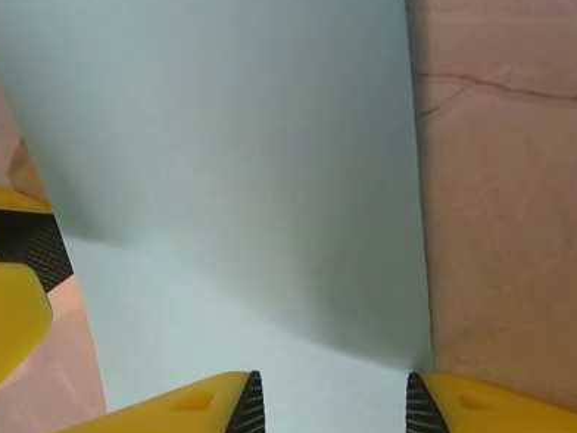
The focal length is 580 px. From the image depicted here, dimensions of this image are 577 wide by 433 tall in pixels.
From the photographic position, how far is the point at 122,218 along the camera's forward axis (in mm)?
130

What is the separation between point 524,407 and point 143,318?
0.096 m

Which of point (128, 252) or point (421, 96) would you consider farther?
point (128, 252)

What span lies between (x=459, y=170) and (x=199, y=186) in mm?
52

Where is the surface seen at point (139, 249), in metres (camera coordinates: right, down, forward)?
(-0.033, 0.007, 0.131)

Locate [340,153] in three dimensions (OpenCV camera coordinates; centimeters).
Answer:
(0.7, -0.9, 8.1)

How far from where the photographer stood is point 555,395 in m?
0.076

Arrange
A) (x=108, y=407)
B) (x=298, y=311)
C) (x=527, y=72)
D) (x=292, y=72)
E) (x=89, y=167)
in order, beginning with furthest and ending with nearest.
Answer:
(x=108, y=407) > (x=89, y=167) > (x=298, y=311) > (x=292, y=72) > (x=527, y=72)

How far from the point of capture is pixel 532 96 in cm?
6.1

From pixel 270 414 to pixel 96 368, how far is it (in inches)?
3.15

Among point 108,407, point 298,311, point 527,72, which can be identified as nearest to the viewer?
point 527,72

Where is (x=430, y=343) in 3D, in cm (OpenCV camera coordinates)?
(2.1, 1.9, 8.7)

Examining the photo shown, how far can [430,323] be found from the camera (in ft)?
0.280

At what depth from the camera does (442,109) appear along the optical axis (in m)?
0.069

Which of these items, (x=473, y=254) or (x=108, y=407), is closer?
(x=473, y=254)

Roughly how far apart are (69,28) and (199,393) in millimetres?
74

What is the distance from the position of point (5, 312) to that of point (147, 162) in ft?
0.125

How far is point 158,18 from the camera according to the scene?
0.308ft

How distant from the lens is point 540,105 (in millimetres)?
61

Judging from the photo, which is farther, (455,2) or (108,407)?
(108,407)

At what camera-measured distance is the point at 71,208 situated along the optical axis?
0.476ft

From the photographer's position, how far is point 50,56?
12.1cm
